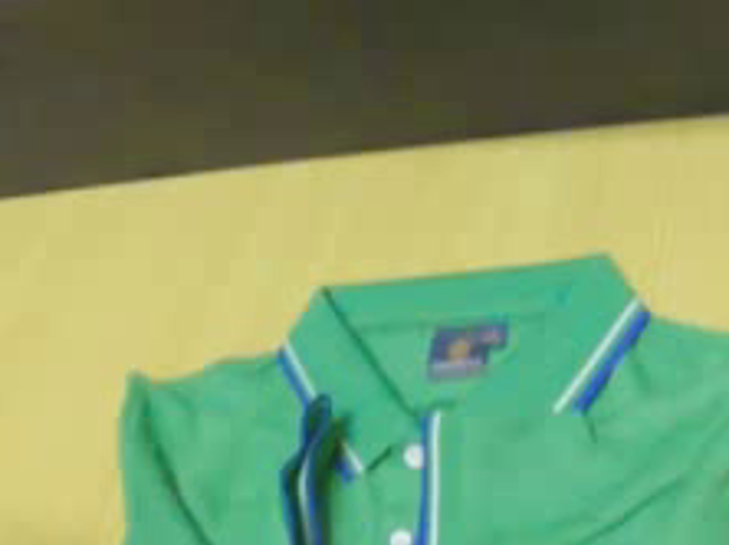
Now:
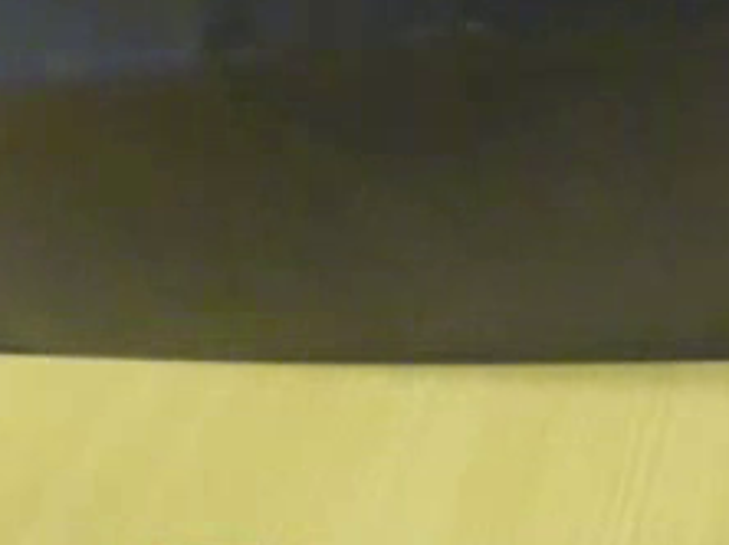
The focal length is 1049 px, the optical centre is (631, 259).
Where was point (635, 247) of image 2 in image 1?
[663, 34]
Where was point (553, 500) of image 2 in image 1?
[619, 211]
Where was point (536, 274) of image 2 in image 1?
[597, 58]
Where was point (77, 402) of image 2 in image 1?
[244, 197]
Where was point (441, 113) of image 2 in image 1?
out of view
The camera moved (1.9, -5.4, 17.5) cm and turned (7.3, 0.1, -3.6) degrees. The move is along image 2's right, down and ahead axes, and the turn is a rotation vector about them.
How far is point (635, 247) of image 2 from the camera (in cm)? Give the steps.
Match in image 1: (663, 34)
Lens distortion: too large to triangulate
Depth by eye: about 33.8 cm
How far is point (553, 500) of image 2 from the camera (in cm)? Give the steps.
Match in image 1: (619, 211)
Lens distortion: too large to triangulate
Depth by eye: about 35.0 cm
